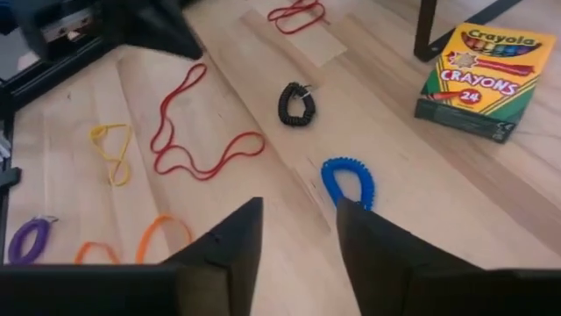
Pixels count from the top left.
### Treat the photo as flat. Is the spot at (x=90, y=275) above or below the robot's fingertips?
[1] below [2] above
1

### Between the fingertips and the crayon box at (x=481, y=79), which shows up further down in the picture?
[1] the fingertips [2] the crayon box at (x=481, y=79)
1

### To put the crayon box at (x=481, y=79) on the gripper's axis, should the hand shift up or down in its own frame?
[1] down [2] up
2

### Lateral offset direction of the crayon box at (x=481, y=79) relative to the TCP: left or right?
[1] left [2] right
2

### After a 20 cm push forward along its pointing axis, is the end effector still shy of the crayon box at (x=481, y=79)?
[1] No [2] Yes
1

